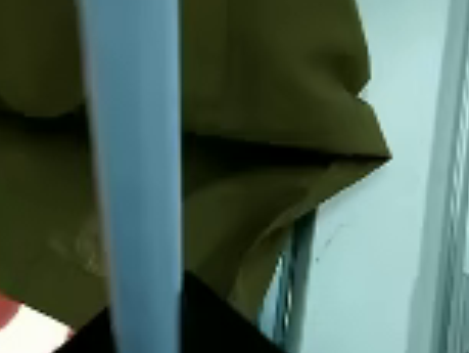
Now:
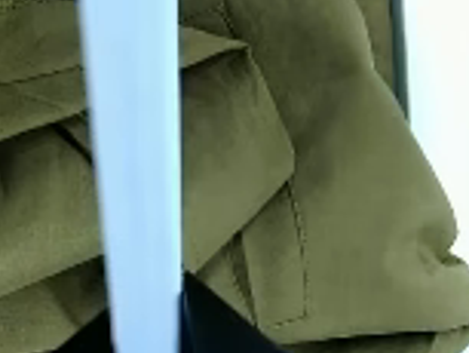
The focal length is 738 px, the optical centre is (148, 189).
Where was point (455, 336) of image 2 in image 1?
[350, 165]
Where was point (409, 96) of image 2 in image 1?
out of view
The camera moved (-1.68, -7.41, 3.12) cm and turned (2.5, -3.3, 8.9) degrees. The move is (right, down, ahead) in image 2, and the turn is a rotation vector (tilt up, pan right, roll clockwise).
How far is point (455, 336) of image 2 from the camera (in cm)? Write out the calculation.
Same point in image 1: (350, 165)
Lens distortion: small
Corrected for the turn = (350, 165) rotated by (-2.5, 3.3, -8.9) degrees = (392, 162)
Parallax in y = 162 - 336 = -174 px
Pixels from centre = 162 - 189 = -27 px
Depth = (focal length * move down - pixels from centre * move ahead) / parallax = (738 * (-7.41) - (-27) * 3.12) / (-174) = (-5468.58 - (-84.24)) / (-174) = -5384.34 / (-174) = 30.9 cm
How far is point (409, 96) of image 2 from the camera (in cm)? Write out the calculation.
Same point in image 1: out of view, so can't triangulate
Depth by eye: about 33.9 cm
